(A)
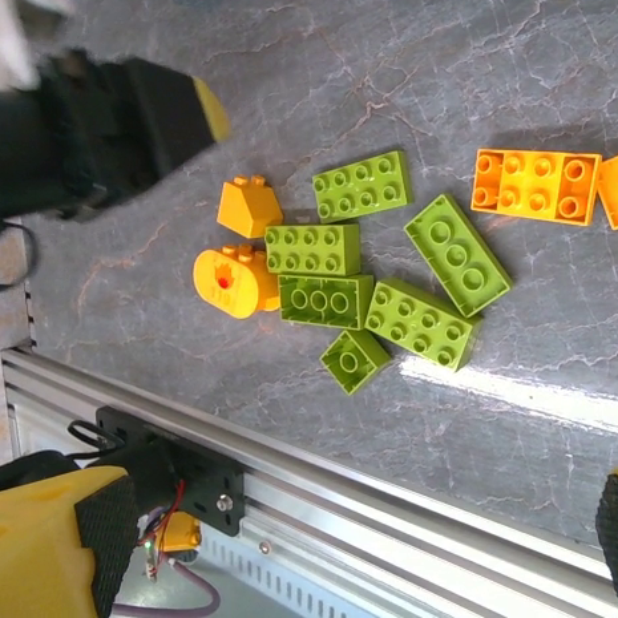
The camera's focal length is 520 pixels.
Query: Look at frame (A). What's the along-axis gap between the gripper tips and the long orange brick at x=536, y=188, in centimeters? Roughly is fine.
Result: 18 centimetres.
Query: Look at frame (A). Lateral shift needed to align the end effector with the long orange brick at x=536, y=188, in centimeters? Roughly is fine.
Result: 8 centimetres right.
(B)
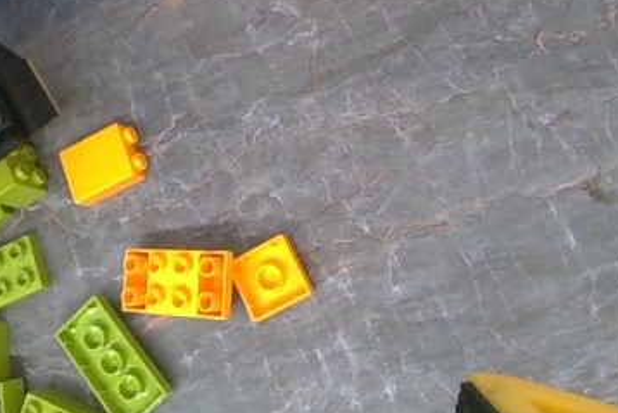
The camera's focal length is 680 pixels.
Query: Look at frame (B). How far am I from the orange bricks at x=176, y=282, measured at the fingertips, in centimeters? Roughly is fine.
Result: 24 centimetres.
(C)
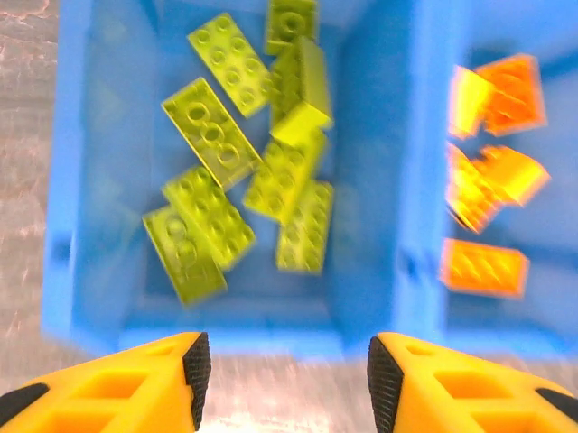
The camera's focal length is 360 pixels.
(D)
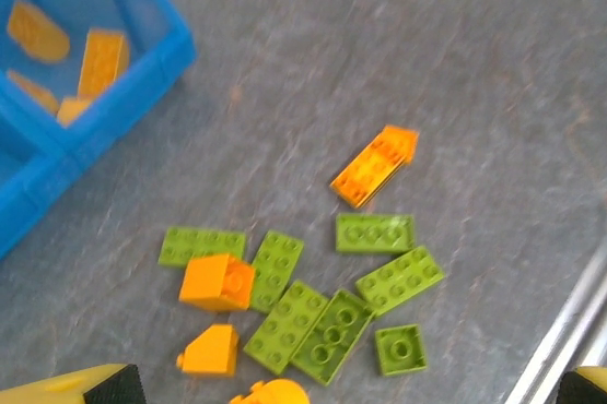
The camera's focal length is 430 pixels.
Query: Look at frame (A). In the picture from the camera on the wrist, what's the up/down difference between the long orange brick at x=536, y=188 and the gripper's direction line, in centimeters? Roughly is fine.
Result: 1 centimetre up.
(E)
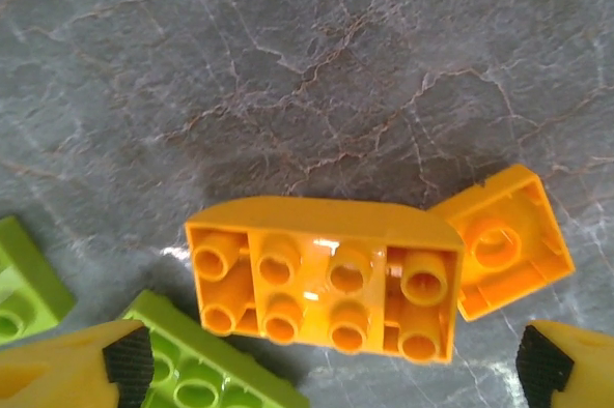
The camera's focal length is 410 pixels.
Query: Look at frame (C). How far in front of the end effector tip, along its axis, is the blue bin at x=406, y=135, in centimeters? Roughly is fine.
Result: 9 centimetres.
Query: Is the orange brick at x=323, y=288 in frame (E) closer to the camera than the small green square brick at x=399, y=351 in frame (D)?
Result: Yes.
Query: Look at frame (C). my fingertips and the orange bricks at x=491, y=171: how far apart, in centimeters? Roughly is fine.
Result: 24 centimetres.
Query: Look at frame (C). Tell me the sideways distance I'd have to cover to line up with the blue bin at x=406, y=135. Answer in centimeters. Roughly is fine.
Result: 5 centimetres right.
